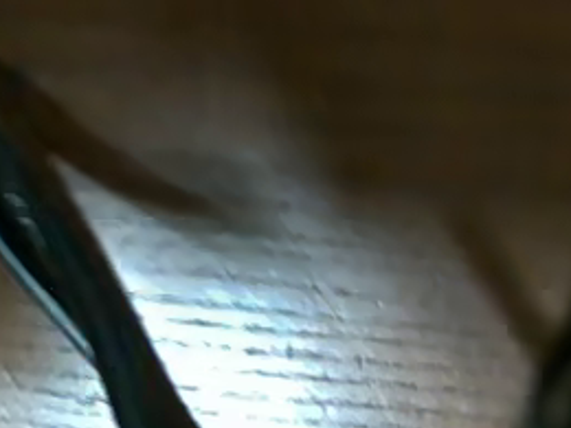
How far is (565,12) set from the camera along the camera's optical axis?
90 mm

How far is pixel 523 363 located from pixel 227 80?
0.058m

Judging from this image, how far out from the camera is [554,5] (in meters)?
0.090

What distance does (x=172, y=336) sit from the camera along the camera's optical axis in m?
0.105

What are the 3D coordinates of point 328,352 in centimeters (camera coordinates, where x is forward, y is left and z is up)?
(10.6, -0.6, -2.0)

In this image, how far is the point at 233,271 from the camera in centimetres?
10.1

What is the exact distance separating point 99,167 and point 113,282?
0.017m

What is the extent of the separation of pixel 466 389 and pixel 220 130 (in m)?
0.052

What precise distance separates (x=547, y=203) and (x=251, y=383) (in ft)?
0.158

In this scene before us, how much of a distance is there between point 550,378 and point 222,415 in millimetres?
48

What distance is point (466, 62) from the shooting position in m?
0.092

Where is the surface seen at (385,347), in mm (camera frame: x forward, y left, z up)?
(105, -14, -20)

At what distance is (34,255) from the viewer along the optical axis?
0.330 feet

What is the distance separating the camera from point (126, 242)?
3.94 inches

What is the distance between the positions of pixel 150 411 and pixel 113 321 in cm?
1.7

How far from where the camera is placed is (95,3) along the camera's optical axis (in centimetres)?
9.0

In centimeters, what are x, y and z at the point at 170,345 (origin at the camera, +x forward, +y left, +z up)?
(10.5, 1.8, -2.0)

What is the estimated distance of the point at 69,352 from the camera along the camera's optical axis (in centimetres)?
10.6
